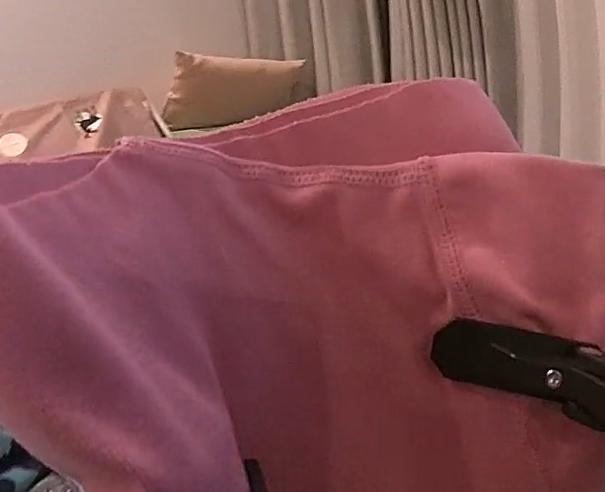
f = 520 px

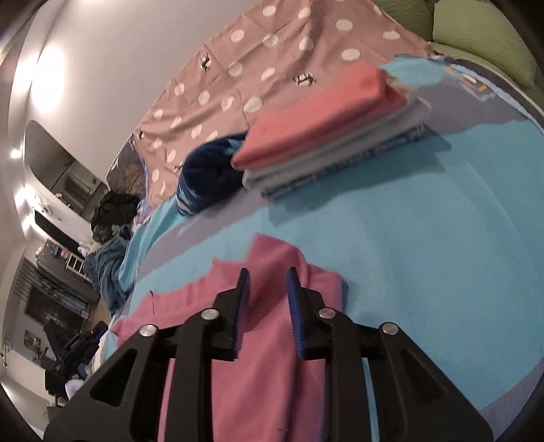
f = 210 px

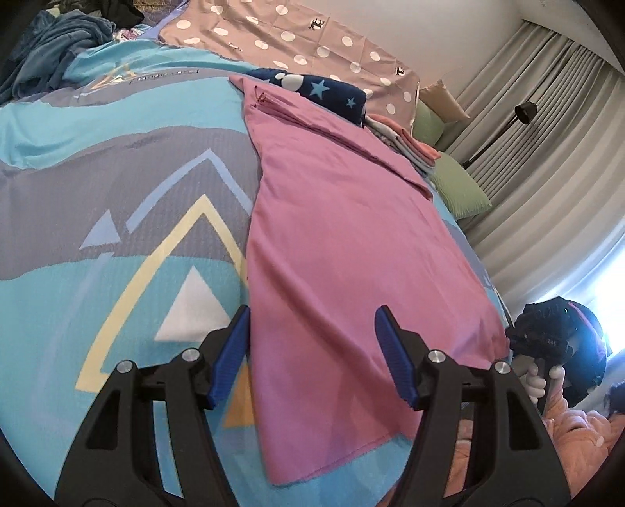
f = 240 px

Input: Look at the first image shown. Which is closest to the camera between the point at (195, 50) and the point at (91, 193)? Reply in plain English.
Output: From the camera's viewpoint, the closer of the point at (195, 50) and the point at (91, 193) is the point at (91, 193).
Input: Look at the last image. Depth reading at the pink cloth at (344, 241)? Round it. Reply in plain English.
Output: Seen from the camera, the pink cloth at (344, 241) lies at a depth of 0.18 m.
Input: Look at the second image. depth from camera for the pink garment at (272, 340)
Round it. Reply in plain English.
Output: The image puts the pink garment at (272, 340) at a depth of 0.13 m.
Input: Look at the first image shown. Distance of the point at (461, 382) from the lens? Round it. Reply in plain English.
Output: Relative to the camera, the point at (461, 382) sits at a depth of 0.14 m.
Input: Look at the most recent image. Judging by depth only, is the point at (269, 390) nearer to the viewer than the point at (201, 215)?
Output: Yep
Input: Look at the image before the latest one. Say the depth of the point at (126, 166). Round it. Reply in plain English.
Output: The point at (126, 166) sits 1.14 m from the camera.
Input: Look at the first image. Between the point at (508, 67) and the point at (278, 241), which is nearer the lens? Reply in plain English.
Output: Measured from the camera, the closer of the point at (278, 241) and the point at (508, 67) is the point at (278, 241).
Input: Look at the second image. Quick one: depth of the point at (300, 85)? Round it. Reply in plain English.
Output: The distance from the camera to the point at (300, 85) is 0.58 m.
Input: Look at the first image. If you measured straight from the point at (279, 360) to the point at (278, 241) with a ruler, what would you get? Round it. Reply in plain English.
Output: The distance separating the point at (279, 360) and the point at (278, 241) is roughly 0.03 m.
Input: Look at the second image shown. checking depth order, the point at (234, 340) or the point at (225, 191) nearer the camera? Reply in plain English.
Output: Of the point at (234, 340) and the point at (225, 191), nearest the camera position is the point at (234, 340).
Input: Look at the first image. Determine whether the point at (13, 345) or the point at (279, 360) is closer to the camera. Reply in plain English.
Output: For the point at (13, 345) versus the point at (279, 360), closer to the camera is the point at (13, 345).
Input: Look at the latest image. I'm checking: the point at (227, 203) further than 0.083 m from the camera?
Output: Yep
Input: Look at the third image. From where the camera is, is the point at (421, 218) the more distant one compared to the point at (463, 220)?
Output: Nope
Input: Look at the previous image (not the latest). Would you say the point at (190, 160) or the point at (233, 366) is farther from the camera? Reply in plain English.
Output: As for the point at (190, 160) and the point at (233, 366), the farther away is the point at (190, 160).
